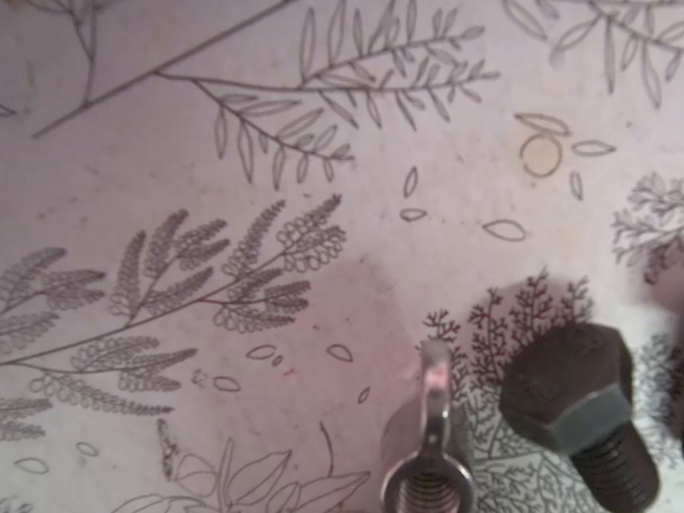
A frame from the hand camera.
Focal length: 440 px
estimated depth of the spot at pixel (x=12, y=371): 0.105 meters.
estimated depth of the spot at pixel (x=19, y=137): 0.097 meters.
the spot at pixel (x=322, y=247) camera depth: 0.088 meters.
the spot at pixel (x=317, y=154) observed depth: 0.086 meters.
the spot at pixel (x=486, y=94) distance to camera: 0.079 meters.
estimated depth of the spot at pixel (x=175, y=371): 0.098 meters.
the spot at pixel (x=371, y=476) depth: 0.093 meters.
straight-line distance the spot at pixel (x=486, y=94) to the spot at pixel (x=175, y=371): 0.080 meters.
